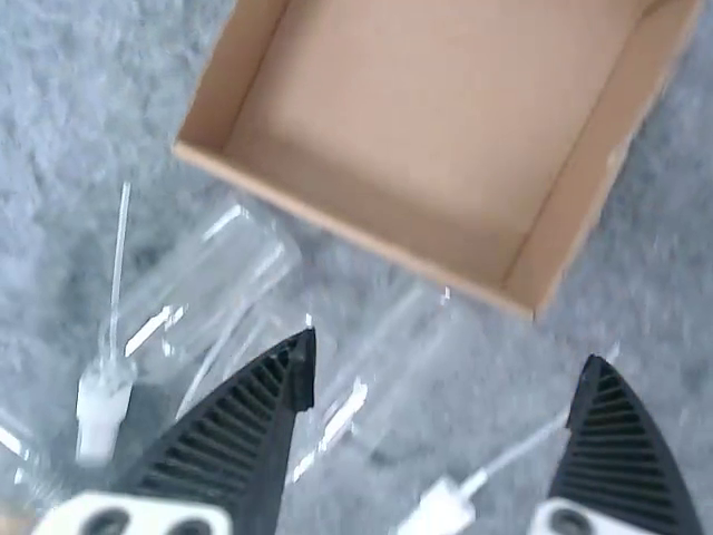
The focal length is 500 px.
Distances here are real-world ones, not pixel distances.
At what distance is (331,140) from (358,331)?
0.309 feet

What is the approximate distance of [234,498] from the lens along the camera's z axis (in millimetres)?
84

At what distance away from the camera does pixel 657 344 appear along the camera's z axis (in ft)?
0.811

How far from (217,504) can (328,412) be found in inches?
6.93

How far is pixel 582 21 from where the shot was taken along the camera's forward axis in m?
0.233

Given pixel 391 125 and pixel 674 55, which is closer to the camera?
pixel 674 55

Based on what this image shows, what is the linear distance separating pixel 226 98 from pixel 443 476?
210 mm

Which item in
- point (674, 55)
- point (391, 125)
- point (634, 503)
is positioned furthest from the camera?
point (391, 125)

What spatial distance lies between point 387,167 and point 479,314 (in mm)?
85

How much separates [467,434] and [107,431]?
0.600 feet

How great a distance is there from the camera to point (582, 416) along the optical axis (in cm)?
10.1

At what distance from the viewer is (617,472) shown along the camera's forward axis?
0.086m

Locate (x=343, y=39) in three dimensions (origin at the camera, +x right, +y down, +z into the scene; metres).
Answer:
(-0.011, -0.108, 0.237)

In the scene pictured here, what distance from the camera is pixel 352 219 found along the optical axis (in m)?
0.244

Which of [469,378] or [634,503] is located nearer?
[634,503]

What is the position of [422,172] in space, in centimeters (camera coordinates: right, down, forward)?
(2.7, -4.6, 24.1)

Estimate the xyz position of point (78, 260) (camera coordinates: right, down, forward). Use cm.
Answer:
(-14.5, -0.4, 25.4)

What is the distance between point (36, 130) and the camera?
25.4 centimetres

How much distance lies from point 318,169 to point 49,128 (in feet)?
0.454

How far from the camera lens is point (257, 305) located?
250mm

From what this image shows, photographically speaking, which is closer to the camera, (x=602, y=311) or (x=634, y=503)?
(x=634, y=503)

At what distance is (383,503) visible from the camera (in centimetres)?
25.8

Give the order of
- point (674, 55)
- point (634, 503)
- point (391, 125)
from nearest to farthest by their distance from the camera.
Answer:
1. point (634, 503)
2. point (674, 55)
3. point (391, 125)
